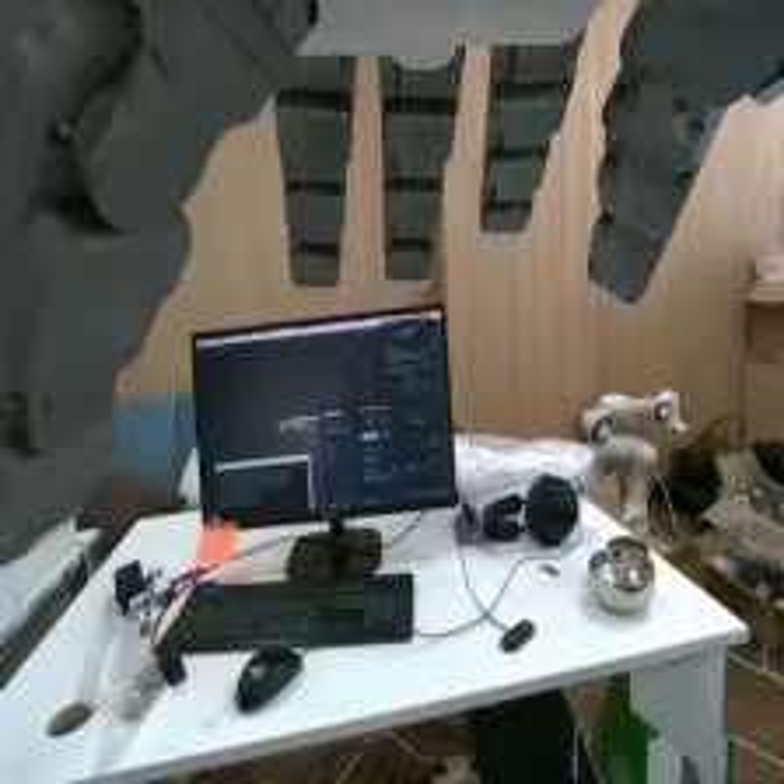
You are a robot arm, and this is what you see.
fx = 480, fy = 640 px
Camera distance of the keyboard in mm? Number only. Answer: 868
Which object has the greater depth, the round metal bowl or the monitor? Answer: monitor
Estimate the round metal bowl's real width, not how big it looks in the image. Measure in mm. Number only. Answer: 101
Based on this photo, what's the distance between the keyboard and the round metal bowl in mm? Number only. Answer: 560
